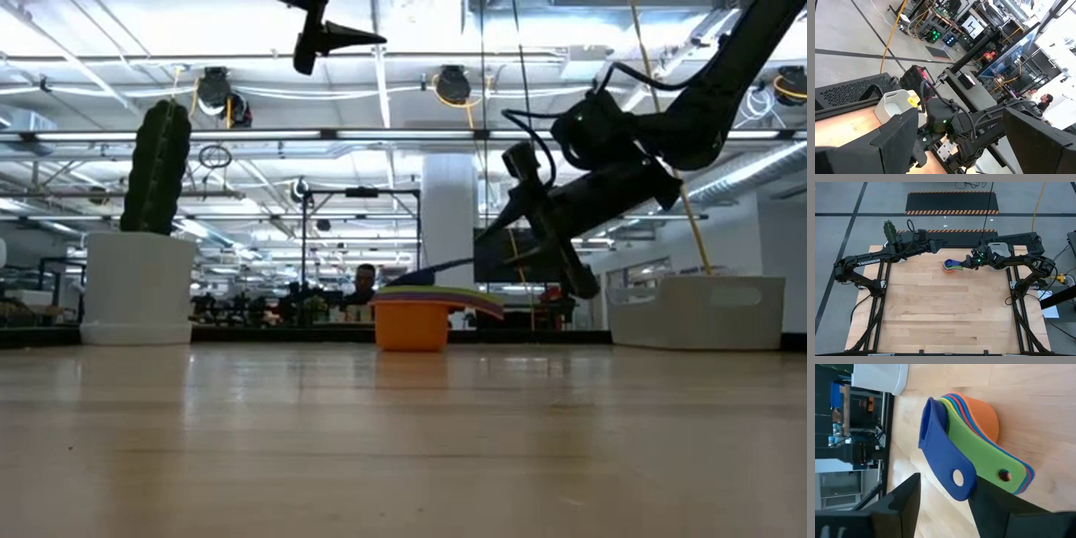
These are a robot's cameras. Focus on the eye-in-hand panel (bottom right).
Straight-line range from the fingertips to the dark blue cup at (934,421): 4.6 centimeters.
